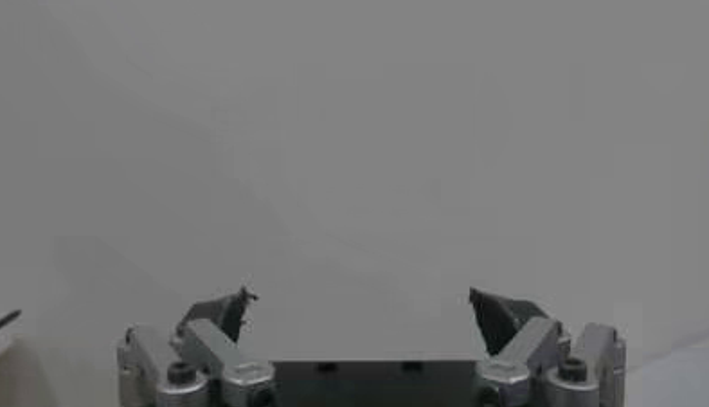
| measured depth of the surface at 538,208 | 63.4 centimetres |
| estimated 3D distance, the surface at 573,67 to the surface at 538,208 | 14.9 centimetres |
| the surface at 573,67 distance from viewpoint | 60.6 centimetres |
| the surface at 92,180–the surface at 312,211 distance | 23.4 centimetres |
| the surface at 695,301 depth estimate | 65.5 centimetres |
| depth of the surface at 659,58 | 60.7 centimetres |
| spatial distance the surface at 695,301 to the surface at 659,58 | 26.3 centimetres |
